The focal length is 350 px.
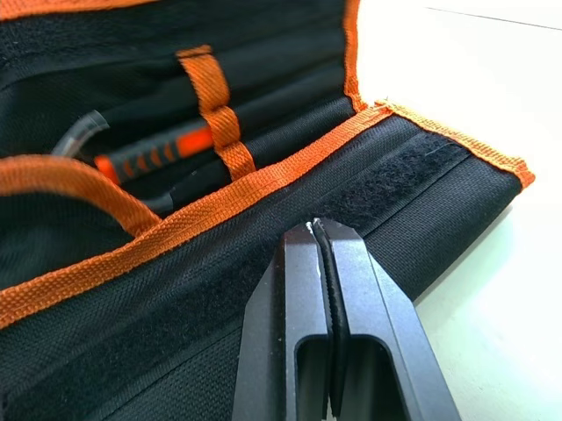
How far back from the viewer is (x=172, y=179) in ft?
0.39

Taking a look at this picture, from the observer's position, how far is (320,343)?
5.9 cm

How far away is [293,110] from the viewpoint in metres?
0.14

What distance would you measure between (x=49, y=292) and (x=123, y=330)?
23 mm

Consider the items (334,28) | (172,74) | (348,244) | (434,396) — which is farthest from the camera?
(334,28)

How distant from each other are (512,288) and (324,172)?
0.234 feet

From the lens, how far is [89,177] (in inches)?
3.94

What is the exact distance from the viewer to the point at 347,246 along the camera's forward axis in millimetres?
76

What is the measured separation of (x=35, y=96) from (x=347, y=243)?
0.09 meters

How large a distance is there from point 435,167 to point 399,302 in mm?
77

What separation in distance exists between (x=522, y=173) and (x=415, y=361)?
101mm

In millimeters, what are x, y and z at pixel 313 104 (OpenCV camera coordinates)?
(14, -43, 144)

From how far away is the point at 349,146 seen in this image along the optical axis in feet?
0.45

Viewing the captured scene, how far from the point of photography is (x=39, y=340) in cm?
8.8

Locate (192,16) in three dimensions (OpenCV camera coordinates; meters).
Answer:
(-0.027, -0.060, 0.107)

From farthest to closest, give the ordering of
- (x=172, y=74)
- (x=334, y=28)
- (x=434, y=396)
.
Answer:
(x=334, y=28) → (x=172, y=74) → (x=434, y=396)

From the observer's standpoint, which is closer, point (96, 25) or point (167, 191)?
point (96, 25)

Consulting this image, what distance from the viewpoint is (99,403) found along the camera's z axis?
0.264ft

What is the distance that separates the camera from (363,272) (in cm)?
6.9

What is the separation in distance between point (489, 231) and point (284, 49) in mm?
98

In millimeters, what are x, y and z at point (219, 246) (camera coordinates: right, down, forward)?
(-18, 12, 106)

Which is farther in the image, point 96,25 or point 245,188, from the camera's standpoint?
point 245,188
